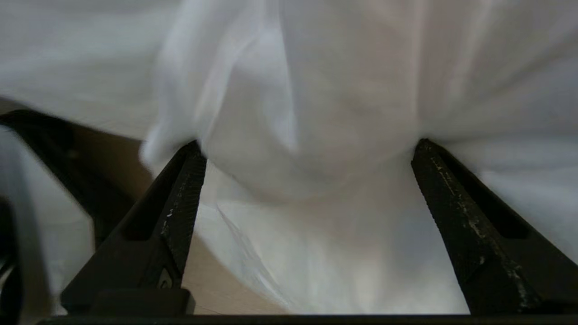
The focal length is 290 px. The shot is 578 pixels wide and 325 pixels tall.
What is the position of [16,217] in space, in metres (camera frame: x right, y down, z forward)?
(-0.386, 0.076, 0.399)

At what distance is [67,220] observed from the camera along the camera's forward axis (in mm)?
406

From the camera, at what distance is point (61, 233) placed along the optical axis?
0.41 m

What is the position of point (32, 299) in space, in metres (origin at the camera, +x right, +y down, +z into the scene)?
(-0.376, 0.199, 0.414)

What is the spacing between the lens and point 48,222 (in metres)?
0.40

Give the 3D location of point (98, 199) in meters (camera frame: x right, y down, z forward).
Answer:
(-0.285, 0.053, 0.422)

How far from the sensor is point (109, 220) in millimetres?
431

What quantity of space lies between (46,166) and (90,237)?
11.5cm

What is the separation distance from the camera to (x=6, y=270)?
0.39 meters

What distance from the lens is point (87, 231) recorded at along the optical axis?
0.41m

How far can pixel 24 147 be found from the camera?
1.273ft

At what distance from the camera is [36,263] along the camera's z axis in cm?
40.8

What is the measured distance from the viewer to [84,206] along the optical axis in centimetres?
40.9

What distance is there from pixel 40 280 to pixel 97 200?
13.9 cm
